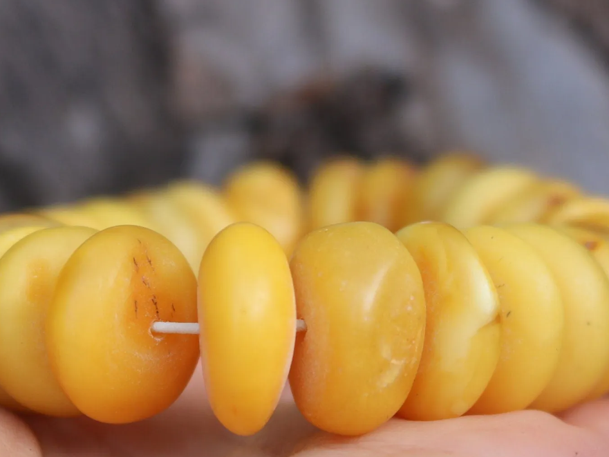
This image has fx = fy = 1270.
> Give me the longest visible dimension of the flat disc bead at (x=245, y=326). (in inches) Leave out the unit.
0.7
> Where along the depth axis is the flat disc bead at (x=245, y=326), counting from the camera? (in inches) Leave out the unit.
4.4
